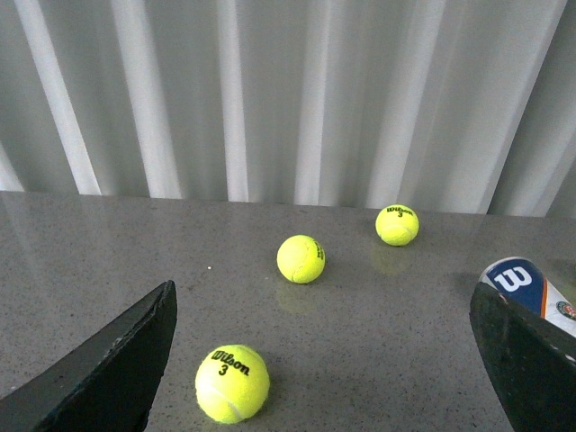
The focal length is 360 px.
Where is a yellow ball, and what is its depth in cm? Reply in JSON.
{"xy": [232, 380], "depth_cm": 31.2}
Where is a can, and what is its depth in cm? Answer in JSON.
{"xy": [513, 274], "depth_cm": 38.4}
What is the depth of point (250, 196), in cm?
70.2
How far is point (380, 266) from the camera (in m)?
0.557
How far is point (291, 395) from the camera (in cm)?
36.4
